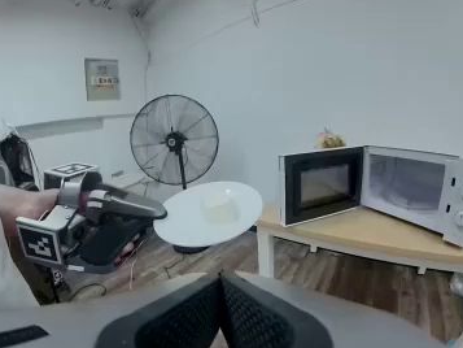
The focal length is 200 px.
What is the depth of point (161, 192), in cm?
244.2
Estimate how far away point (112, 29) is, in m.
2.119
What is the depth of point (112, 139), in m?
2.349
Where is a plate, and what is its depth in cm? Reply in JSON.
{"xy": [210, 211], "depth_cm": 24.4}
